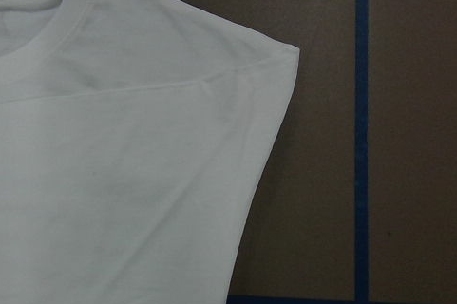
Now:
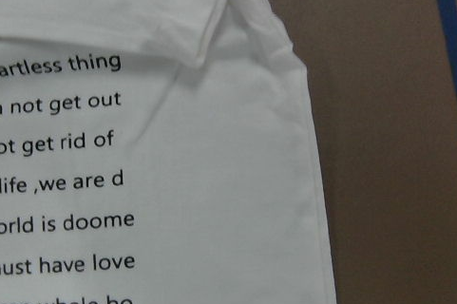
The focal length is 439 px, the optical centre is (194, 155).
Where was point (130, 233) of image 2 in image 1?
out of view
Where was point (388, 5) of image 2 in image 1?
out of view
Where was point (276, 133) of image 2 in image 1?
out of view
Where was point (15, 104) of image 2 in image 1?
out of view
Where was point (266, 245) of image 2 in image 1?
out of view
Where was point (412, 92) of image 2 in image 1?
out of view
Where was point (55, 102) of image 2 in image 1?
out of view
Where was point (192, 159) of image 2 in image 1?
out of view
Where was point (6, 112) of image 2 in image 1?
out of view
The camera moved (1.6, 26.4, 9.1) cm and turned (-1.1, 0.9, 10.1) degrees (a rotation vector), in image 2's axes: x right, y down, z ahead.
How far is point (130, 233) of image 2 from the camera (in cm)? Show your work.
In image 1: out of view, so can't triangulate
Depth ≈ 23.7 cm
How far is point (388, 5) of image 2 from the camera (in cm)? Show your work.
In image 1: out of view, so can't triangulate
Depth ≈ 23.9 cm
